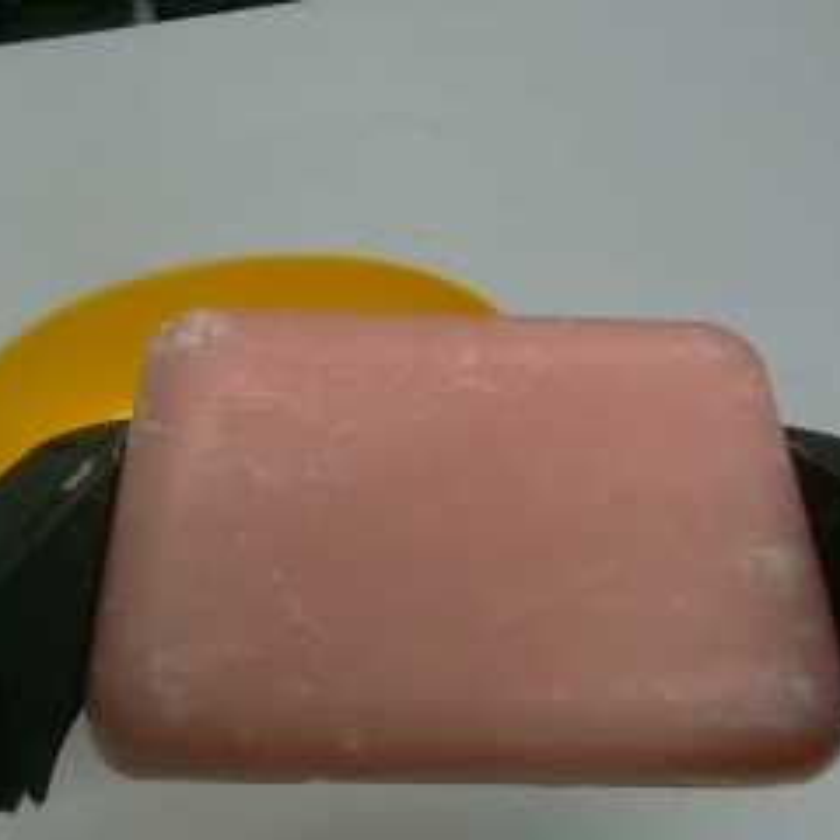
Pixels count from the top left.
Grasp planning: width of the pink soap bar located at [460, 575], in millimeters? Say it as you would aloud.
Forty-eight millimetres.
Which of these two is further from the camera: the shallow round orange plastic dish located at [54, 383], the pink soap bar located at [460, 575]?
The shallow round orange plastic dish.
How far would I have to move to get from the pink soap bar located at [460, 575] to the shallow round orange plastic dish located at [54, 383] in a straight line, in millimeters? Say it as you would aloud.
One hundred thirty-nine millimetres.
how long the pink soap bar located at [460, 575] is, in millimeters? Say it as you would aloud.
Seventy-one millimetres.
